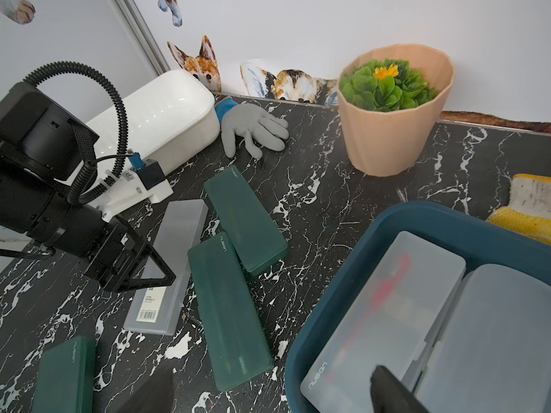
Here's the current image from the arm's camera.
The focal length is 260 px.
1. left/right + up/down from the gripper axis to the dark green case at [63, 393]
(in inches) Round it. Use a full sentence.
To center the dark green case at [63, 393] on the tool axis, the gripper moves 11 inches left and 10 inches down.
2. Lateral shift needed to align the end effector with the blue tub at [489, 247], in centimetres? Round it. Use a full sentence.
Compared with the fingertips, the blue tub at [489, 247] sits off to the side by 22 centimetres right.
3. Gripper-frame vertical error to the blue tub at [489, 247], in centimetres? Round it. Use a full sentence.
The up/down offset of the blue tub at [489, 247] from the tool axis, in the end effector's frame, is 4 centimetres down.
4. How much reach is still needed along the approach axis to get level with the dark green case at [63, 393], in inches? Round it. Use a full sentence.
The forward offset of the dark green case at [63, 393] from the gripper's fingertips along the tool axis is 6 inches.
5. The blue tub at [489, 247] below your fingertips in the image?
No.
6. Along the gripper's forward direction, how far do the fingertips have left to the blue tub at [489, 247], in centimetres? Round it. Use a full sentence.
Along where the gripper points, the separation between its tips and the blue tub at [489, 247] is 17 centimetres.
